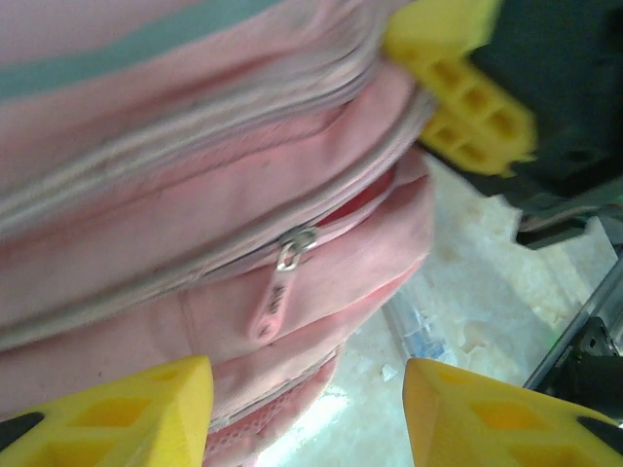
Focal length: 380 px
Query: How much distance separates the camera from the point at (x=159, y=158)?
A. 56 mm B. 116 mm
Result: B.
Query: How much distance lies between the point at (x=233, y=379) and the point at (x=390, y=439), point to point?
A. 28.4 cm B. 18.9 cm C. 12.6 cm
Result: B.
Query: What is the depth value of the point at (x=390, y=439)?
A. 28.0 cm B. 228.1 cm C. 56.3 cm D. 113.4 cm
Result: A.
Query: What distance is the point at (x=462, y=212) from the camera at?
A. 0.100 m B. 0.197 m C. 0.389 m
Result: C.
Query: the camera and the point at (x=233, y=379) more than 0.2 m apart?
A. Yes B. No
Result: B.
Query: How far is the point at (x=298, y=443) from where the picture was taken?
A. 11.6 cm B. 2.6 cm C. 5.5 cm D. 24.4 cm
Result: D.
